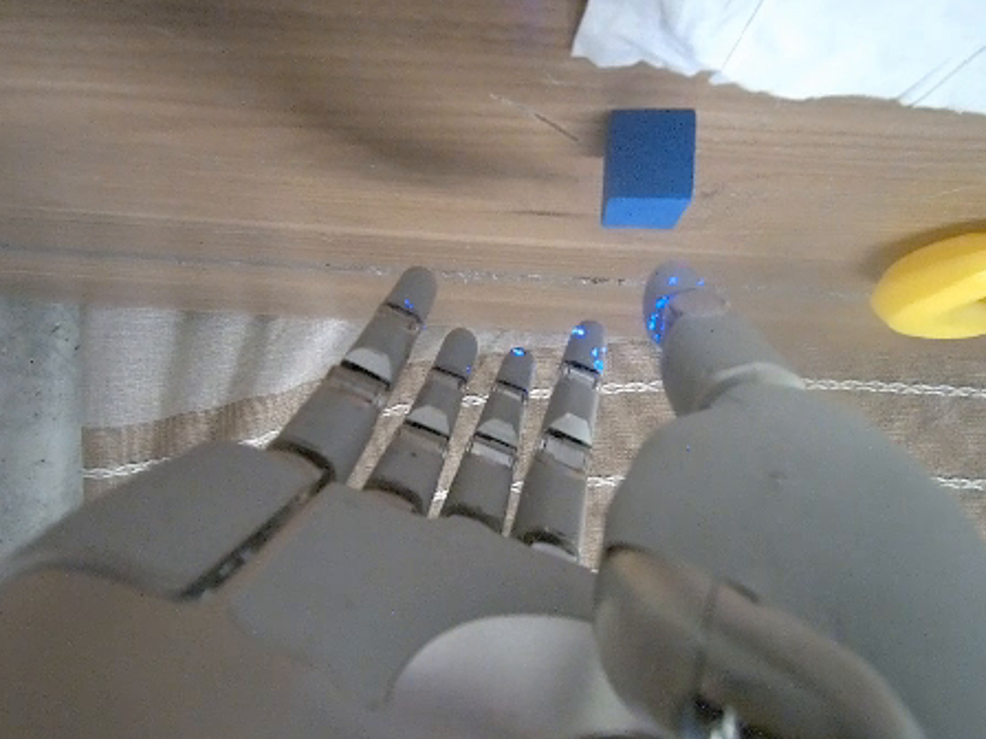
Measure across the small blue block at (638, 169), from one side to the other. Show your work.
Real size ≈ 2.6 cm
Edge pixels: (606, 169), (694, 169)
Size in pixels = 694 - 606 = 88 px
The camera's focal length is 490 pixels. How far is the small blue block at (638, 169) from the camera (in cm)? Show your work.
Distance = focal length × real size / size in pixels = 490 × 2.6 / 88 = 14.5 cm
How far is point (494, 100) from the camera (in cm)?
14.9
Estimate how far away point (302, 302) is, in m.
0.49
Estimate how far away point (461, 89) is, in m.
0.14
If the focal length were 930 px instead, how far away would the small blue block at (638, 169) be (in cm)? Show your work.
Distance = focal length × real size / size in pixels = 930 × 2.6 / 88 = 27.5 cm
